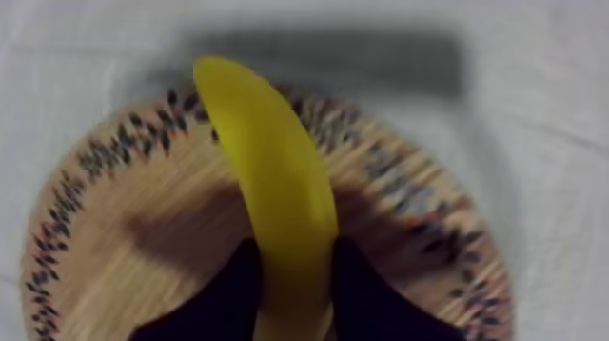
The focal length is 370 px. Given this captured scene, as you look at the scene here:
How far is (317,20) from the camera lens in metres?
0.168

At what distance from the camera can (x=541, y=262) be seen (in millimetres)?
169

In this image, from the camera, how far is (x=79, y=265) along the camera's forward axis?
0.177 m

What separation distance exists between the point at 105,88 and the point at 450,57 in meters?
0.179

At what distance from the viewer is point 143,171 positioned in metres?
0.170

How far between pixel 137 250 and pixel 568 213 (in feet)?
0.770

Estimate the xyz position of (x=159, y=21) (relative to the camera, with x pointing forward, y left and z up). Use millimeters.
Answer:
(171, 76, 77)

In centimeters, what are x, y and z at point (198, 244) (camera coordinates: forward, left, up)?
(17.4, 5.2, -3.6)

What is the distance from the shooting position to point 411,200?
16.2cm

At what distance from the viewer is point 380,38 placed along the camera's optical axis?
6.58 inches

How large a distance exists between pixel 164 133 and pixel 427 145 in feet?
0.410

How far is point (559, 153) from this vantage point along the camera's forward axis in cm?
16.6

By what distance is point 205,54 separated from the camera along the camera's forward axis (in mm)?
171

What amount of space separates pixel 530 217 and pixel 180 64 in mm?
197

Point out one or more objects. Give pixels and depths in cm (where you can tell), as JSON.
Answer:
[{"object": "banana", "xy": [265, 159]}, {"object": "board", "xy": [103, 236], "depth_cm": 17.5}]

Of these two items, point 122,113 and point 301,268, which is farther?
point 122,113

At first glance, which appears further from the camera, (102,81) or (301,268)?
(102,81)
